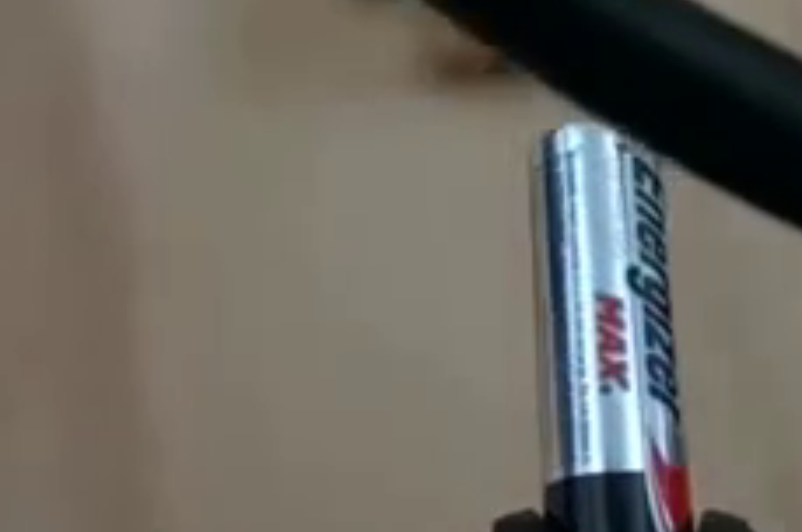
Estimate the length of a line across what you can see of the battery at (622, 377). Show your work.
Real size ≈ 1.3 cm
Endpoints: (543, 380), (676, 375)
Size in the image = sqrt((676 - 543)^2 + (380 - 375)^2) = 133 px
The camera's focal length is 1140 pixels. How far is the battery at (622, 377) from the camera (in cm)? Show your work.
Distance from the camera = focal length * real size / size in the image = 1140 * 1.3 / 133 = 11.1 cm
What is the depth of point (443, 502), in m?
0.20
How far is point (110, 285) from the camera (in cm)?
20.4
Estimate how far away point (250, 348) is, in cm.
20.4
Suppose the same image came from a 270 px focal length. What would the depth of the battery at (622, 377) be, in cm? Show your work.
Distance from the camera = focal length * real size / size in the image = 270 * 1.3 / 133 = 2.6 cm
